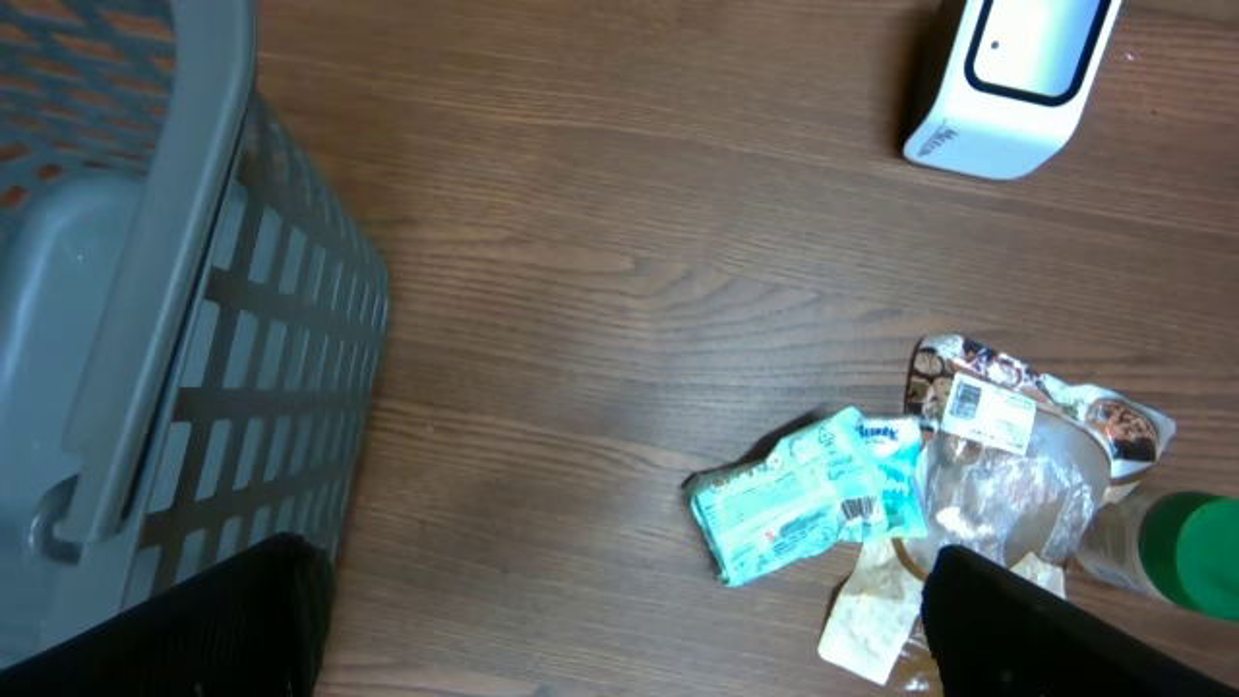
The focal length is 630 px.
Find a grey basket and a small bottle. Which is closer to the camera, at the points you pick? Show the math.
Grey basket: at (196, 273), depth ≈ 15.3 cm
Small bottle: at (1158, 543), depth ≈ 35.1 cm
Compare the depths: 15.3 < 35.1
Closer: grey basket
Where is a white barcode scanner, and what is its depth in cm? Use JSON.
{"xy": [1013, 60], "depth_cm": 37.6}
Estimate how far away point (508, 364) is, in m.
0.42
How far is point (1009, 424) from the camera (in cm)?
39.1
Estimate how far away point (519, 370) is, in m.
0.42
